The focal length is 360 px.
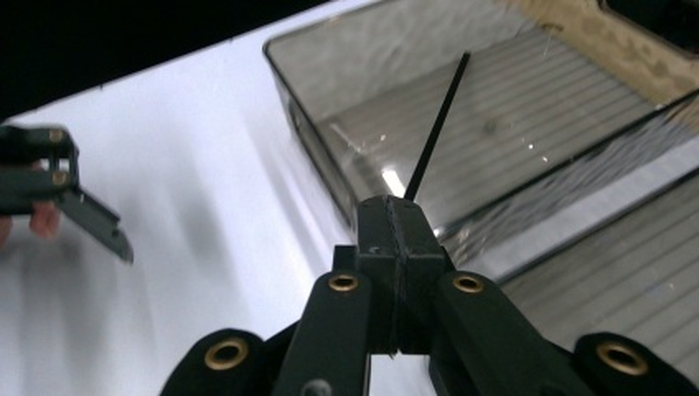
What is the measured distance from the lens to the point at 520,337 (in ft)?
0.183

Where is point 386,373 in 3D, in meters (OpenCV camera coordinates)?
(0.019, 0.091, 0.185)

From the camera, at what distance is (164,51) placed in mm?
385

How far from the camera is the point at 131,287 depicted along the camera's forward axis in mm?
227

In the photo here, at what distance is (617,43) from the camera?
27.8 centimetres

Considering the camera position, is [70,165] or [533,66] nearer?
[70,165]

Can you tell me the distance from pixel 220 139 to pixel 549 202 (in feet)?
0.774

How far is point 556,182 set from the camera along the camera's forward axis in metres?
0.165

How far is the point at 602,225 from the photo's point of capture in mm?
214

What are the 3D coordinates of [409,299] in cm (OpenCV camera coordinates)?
(1.3, 2.2, 7.8)

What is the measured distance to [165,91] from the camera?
0.324 meters

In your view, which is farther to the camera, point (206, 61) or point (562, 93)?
point (206, 61)

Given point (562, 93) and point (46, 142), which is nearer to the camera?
point (46, 142)

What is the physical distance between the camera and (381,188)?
0.802ft

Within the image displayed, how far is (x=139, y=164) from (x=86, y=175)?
0.042 meters

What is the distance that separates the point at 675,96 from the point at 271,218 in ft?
0.977

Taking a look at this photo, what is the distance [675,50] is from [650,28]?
0.031m

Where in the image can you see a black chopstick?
(440, 117)
